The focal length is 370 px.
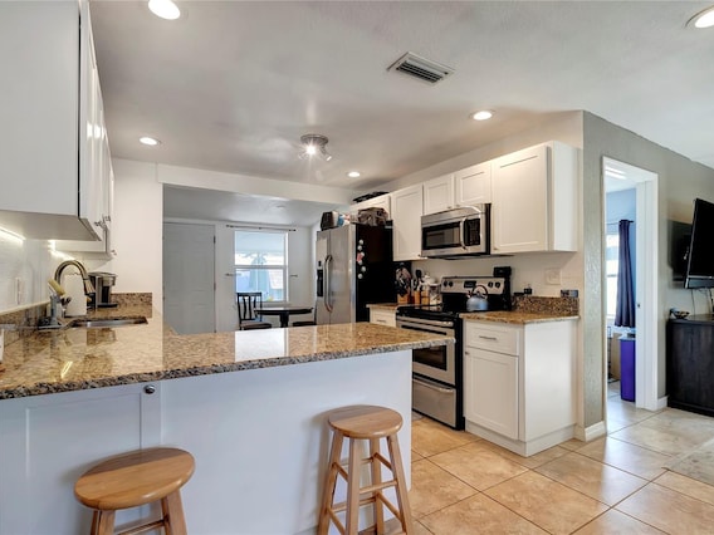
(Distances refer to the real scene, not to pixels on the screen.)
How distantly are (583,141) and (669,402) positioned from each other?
265 cm

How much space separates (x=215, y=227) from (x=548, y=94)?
581 centimetres

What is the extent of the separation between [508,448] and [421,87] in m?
2.52

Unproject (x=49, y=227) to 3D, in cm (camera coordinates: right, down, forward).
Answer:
(-125, -16, 153)

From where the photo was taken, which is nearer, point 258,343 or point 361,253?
point 258,343

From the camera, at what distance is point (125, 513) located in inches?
47.9

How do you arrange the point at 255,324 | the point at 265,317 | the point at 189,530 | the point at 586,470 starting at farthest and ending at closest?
1. the point at 265,317
2. the point at 255,324
3. the point at 586,470
4. the point at 189,530

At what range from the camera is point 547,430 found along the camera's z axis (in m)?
2.63

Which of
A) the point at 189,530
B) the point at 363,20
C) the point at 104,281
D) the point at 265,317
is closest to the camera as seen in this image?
the point at 189,530

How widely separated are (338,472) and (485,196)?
95.1 inches

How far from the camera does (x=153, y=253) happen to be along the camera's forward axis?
3.72 m

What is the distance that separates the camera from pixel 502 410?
264cm

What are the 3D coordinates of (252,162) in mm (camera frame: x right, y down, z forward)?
(-1072, -1074, 3833)

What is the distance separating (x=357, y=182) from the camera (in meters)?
4.71

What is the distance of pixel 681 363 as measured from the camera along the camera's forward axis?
3.45 meters

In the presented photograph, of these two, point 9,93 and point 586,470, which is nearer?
point 9,93

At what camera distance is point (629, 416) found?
3.25m

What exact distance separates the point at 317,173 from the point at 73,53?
3124 millimetres

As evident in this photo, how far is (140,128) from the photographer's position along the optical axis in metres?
2.96

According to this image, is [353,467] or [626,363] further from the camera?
[626,363]

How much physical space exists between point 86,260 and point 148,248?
52cm

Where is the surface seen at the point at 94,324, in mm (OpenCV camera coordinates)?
(-1781, 388, 2557)

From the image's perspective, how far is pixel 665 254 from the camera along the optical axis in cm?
351
